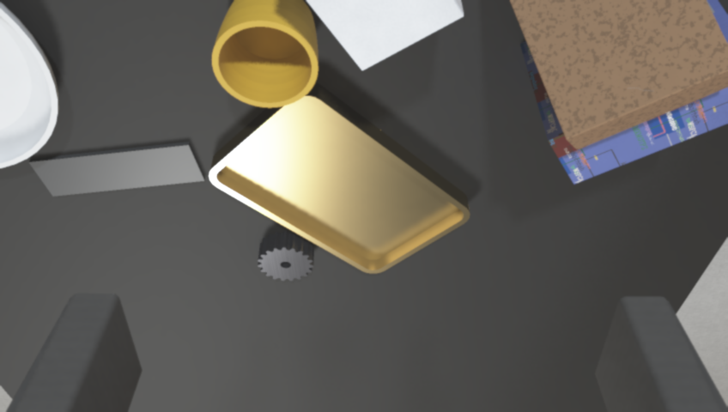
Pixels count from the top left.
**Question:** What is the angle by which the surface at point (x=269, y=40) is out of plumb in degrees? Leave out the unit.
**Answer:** 90

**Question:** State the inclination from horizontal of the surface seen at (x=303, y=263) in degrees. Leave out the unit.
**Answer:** 1

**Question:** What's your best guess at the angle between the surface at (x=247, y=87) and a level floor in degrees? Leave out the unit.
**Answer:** 88

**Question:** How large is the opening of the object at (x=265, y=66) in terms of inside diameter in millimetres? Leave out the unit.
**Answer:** 44

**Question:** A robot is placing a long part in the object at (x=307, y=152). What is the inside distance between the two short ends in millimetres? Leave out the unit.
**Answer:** 141

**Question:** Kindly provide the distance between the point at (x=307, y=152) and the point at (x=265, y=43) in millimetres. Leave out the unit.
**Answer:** 79

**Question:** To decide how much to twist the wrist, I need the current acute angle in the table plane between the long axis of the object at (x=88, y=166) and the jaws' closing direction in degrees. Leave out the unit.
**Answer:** 7

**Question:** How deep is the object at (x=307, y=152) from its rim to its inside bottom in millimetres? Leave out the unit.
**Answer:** 9

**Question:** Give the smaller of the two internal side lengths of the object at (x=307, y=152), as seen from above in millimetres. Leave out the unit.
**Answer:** 87

